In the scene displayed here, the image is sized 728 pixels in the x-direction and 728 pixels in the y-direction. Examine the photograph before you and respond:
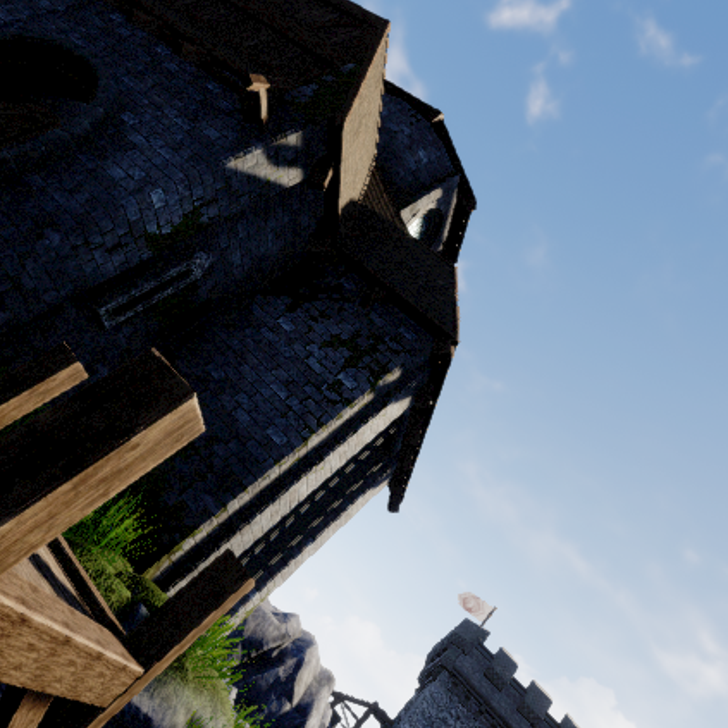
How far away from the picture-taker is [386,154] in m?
13.8

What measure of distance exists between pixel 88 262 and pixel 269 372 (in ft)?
10.7

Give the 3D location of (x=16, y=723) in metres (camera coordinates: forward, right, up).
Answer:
(3.57, -2.15, -2.20)

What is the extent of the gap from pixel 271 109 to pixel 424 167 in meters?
7.07

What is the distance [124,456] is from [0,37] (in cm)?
959

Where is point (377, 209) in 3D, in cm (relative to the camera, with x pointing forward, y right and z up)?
(1255, 30, 363)

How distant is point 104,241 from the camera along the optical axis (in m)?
6.94

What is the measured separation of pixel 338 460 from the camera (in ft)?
31.7

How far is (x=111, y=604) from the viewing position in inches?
226

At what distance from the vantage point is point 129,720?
17.9ft

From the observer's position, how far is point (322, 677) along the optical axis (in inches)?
595

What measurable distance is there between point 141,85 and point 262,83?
2.55m

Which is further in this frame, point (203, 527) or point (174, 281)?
point (174, 281)

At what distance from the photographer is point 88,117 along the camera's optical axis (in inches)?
293

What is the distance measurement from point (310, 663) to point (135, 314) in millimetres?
10545

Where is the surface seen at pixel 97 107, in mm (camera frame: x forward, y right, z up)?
(7583, -3767, 3634)

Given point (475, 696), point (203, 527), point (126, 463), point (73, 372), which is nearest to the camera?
point (126, 463)

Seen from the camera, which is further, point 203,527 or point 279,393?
point 279,393

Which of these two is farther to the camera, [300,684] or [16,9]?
[300,684]

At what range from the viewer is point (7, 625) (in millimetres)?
2556

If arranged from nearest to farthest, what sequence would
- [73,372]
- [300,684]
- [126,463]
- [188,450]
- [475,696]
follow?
[126,463], [73,372], [188,450], [300,684], [475,696]

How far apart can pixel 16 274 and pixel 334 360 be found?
15.6 feet

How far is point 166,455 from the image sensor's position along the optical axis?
100 inches
